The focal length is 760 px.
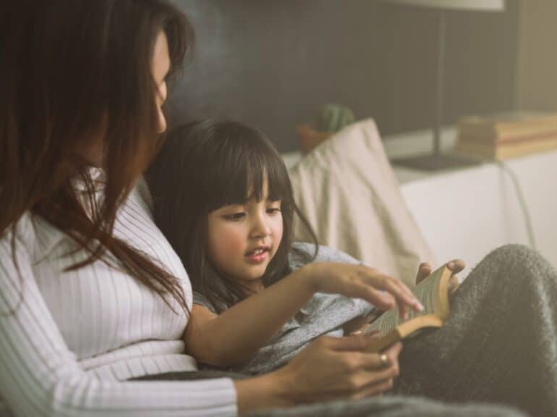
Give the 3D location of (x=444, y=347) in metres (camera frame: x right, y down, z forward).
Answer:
(0.21, 0.17, 0.94)

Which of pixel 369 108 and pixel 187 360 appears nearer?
pixel 187 360

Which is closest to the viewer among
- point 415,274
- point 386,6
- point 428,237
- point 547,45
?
point 415,274

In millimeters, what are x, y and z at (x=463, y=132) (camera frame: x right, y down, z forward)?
(518, -213, 2137)

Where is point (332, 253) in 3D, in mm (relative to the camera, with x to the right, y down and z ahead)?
(91, 77, 1290)

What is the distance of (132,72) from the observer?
2.75 feet

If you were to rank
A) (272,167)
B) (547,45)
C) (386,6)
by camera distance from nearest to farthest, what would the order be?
(272,167) → (386,6) → (547,45)

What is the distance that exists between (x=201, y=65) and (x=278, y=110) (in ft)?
0.90

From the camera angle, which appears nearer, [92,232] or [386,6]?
[92,232]

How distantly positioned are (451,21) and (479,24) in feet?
0.54

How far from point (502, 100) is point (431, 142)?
55 centimetres

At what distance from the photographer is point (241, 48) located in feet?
6.19

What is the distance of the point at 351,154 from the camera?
5.01ft

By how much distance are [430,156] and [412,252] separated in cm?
60

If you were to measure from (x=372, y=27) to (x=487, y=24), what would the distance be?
57cm

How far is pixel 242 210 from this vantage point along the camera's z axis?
1.12 m

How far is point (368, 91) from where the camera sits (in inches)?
87.9

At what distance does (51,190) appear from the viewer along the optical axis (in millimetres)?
854

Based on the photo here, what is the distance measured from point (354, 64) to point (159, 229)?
1262 millimetres

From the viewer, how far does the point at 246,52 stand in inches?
74.9

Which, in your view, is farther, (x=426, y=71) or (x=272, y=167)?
(x=426, y=71)

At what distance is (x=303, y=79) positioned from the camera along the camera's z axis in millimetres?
2055

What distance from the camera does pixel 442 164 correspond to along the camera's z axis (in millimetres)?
1930
